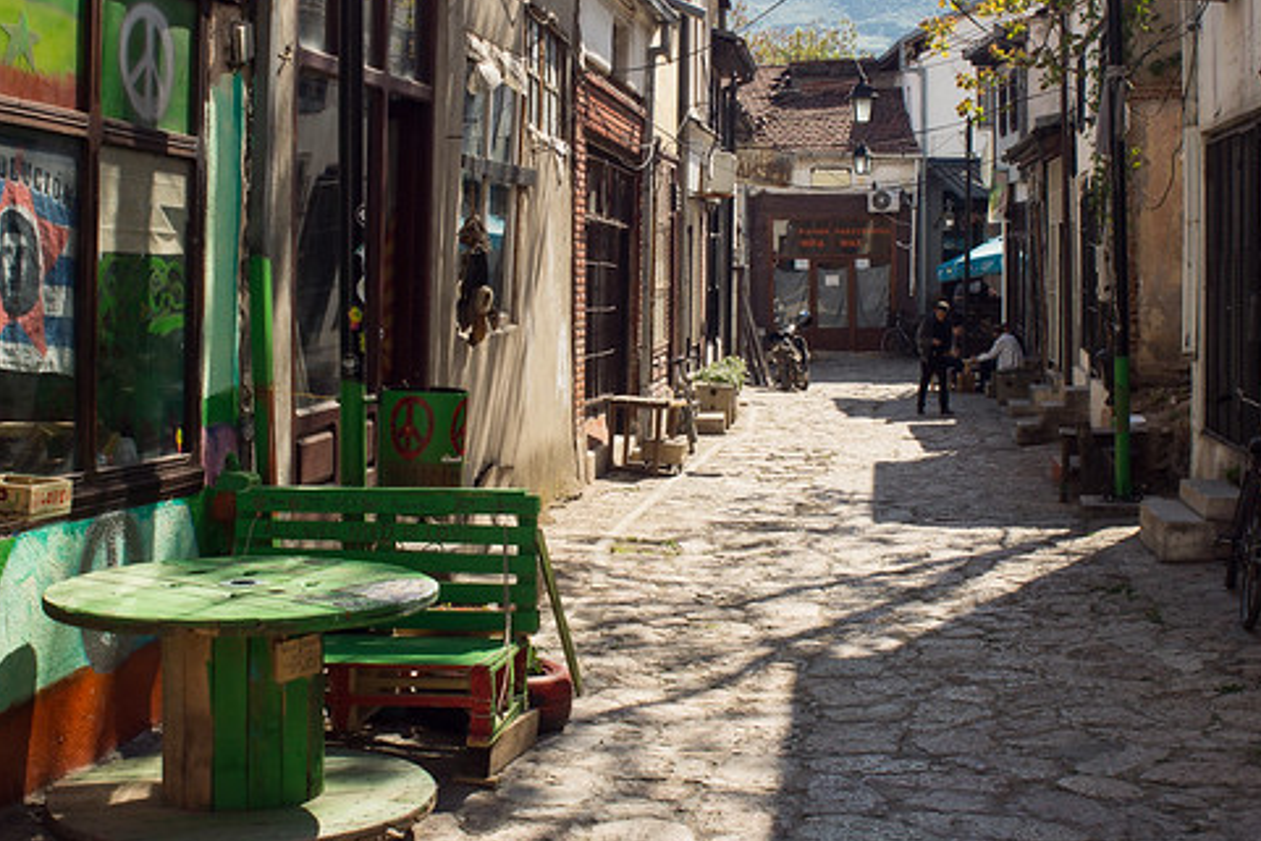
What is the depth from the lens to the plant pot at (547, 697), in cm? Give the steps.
Opposite edges: (547, 658), (556, 733)
Actual span parallel to the image plane ≈ 30.2 cm
Apparent span = √((556 − 547)² + (733 − 658)²) = 76 px
Focal length ≈ 1650 px
Distance = focal length × actual span / apparent span = 1650 × 30.2 / 76 = 655.7 cm
